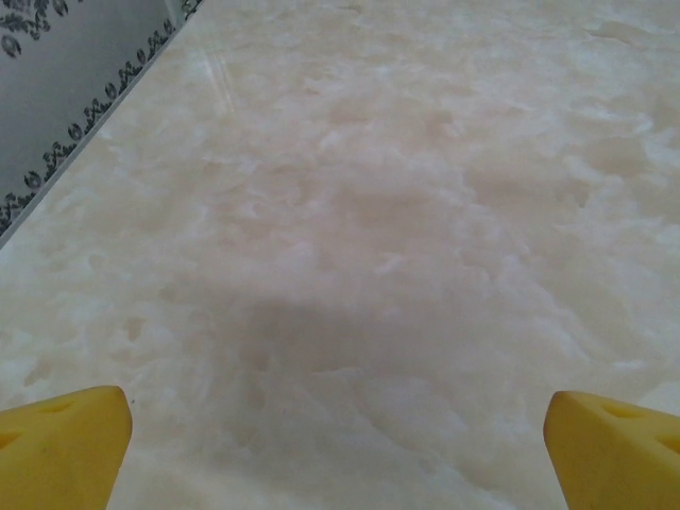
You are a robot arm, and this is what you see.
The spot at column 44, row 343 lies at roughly 21.3 cm from the camera.
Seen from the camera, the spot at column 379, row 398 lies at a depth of 18.6 cm.
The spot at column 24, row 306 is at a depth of 22.7 cm.
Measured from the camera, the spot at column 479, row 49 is 32.6 cm away.
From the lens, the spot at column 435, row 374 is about 19.0 cm away.
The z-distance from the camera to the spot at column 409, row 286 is 21.6 cm.
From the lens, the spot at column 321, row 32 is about 35.7 cm away.
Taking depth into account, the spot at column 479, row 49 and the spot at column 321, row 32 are 13.3 cm apart.
